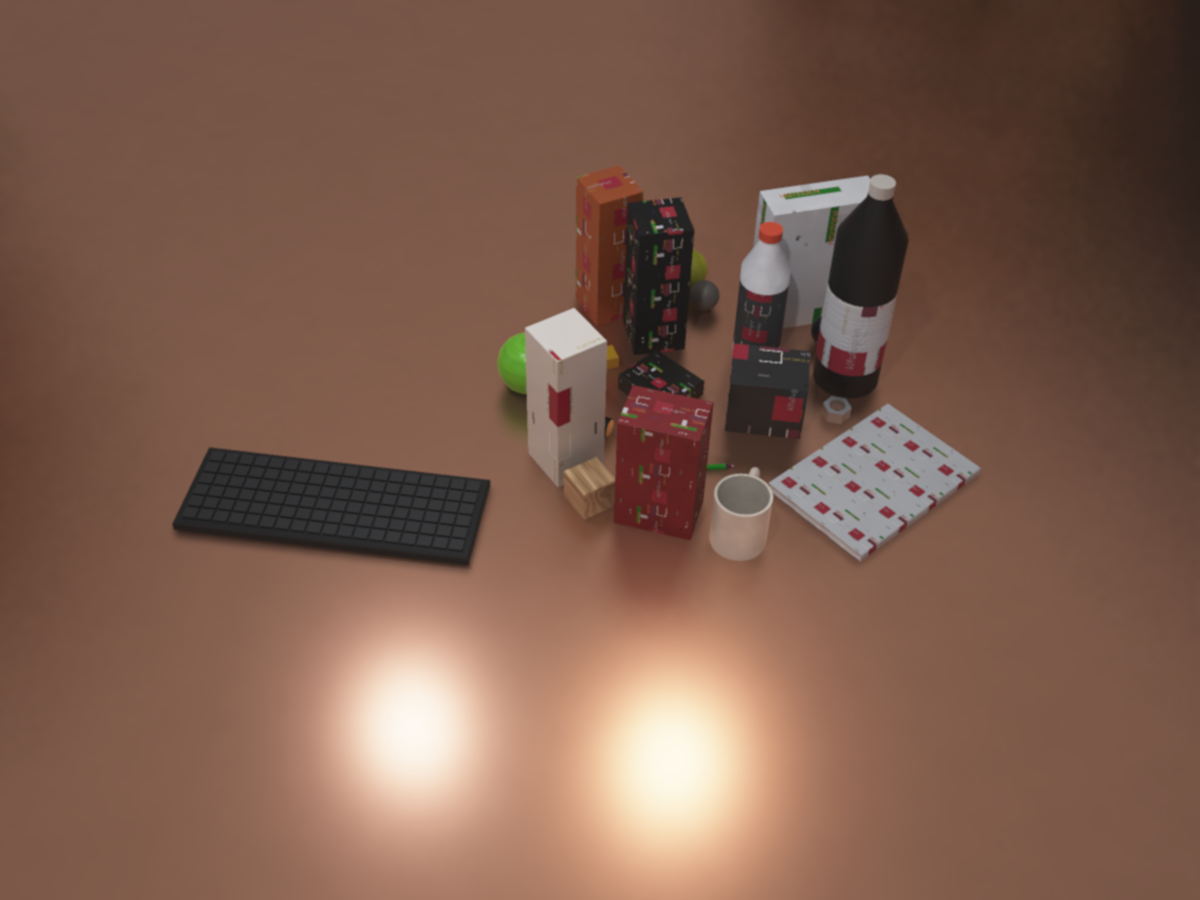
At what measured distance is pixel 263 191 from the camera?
7.013 feet

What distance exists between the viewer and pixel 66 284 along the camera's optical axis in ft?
6.463

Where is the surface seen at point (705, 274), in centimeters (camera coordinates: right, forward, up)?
(15.0, 196.1, 24.9)

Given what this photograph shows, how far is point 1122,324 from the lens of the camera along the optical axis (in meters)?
1.948

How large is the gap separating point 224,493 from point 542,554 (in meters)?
0.395

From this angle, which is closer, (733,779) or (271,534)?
(733,779)

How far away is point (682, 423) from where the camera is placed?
1.549 metres

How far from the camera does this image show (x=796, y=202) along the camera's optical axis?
1801 millimetres

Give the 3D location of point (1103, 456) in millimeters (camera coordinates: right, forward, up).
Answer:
(642, 1763, -8)

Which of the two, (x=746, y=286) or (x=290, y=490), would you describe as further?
(x=746, y=286)

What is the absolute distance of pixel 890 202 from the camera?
1.648 m

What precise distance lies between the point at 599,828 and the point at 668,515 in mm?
399

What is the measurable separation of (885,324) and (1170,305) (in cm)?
50.9

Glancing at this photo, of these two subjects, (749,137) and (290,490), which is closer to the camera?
(290,490)

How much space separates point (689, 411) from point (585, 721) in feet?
1.194

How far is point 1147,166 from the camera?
222.8cm

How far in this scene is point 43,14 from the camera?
2513 millimetres

